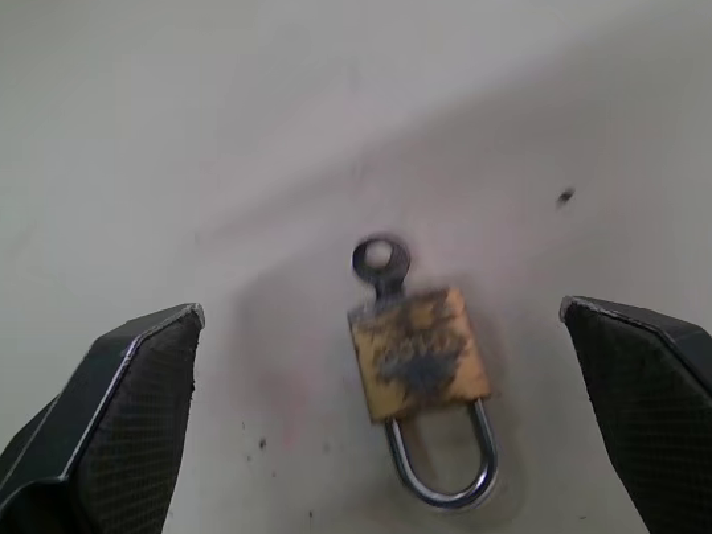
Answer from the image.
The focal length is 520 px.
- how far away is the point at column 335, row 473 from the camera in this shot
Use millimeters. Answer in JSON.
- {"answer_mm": 101}
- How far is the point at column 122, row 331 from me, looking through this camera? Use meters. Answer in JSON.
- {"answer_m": 0.076}
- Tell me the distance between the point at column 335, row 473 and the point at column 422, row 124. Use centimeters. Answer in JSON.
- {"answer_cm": 8.9}
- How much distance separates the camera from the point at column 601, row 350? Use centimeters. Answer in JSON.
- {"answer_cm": 8.6}
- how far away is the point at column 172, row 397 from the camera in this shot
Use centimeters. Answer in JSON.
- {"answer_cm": 8.2}
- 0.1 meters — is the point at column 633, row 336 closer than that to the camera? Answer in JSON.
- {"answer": true}
